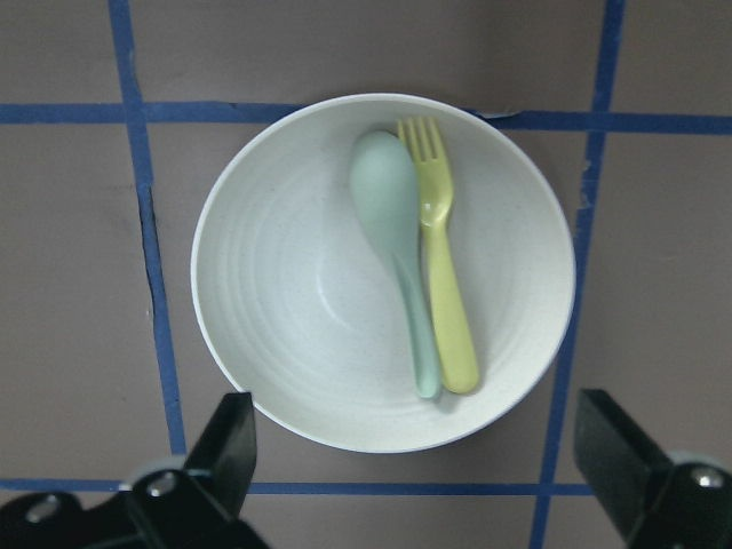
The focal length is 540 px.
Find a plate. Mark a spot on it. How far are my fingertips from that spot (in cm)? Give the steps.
Where the fingertips would meet: at (413, 402), depth ≈ 15.9 cm
Plate: at (299, 305), depth ≈ 30.7 cm
Forward = object depth − fingertip depth = 30.7 − 15.9 = 14.8 cm
Right of the fingertips ≈ -5.5 cm
Down from the fingertips ≈ -2.0 cm
Straight-line distance = √(forward² + right² + down²) = √(14.8² + (-5.5)² + (-2.0)²) = 15.9 cm
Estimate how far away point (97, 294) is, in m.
0.31
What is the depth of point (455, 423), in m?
0.32
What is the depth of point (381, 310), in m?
0.31
